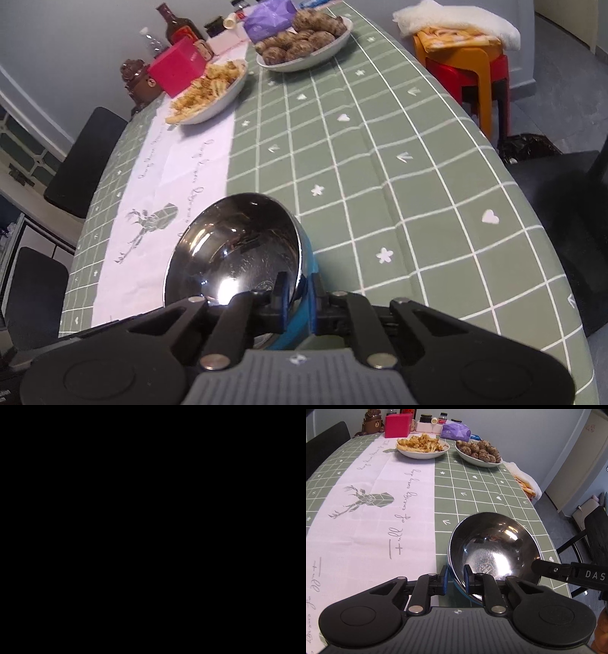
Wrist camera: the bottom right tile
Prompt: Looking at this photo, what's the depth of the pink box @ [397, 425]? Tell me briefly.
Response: The pink box @ [397, 425] sits 18.1in from the camera.

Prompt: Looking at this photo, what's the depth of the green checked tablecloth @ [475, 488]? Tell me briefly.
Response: The green checked tablecloth @ [475, 488] sits 14.8in from the camera.

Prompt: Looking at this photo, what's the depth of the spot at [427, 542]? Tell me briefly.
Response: The spot at [427, 542] sits 9.6in from the camera.

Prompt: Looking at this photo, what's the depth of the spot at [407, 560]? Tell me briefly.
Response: The spot at [407, 560] sits 8.5in from the camera.

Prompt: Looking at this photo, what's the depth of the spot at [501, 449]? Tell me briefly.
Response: The spot at [501, 449] sits 34.4in from the camera.

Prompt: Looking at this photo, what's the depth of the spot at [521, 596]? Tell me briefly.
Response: The spot at [521, 596] sits 2.6in from the camera.

